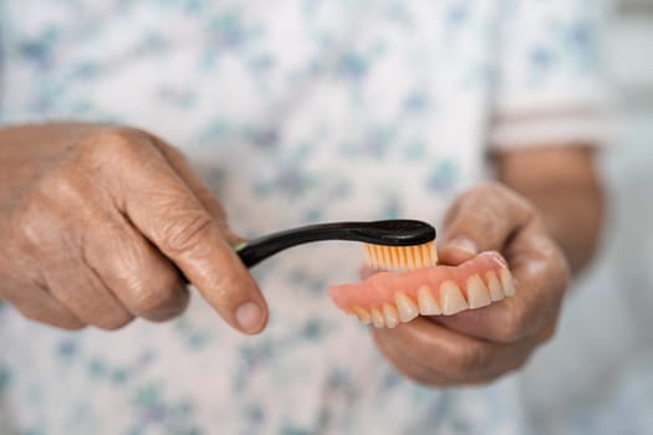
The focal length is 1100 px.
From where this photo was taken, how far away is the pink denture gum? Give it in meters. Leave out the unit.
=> 0.386
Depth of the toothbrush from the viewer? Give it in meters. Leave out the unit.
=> 0.392
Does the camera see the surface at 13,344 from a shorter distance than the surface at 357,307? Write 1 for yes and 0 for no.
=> 0
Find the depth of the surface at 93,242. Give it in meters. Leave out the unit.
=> 0.409
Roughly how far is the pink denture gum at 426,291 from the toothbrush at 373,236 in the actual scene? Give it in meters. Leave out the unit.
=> 0.027
